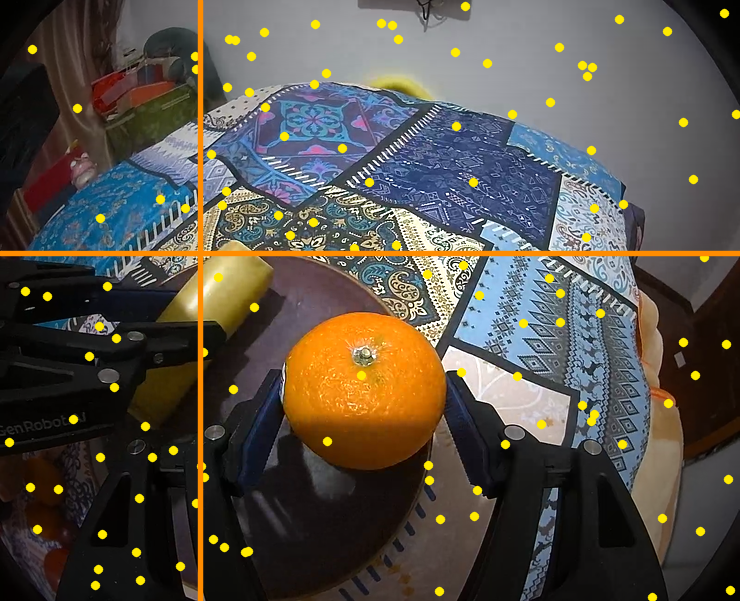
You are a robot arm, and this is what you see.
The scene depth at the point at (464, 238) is 0.223 meters.
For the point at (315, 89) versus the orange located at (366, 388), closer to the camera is the orange located at (366, 388).
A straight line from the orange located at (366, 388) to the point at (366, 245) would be 0.152 meters long.
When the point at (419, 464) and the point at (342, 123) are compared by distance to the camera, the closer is the point at (419, 464).
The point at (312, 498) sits 0.107 meters from the camera.
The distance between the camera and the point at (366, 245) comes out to 0.219 meters.
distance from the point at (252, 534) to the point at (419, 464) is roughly 0.084 meters
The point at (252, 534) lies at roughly 0.092 meters from the camera.
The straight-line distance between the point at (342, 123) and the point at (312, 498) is 0.389 meters.
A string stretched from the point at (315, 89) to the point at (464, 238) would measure 0.339 meters.
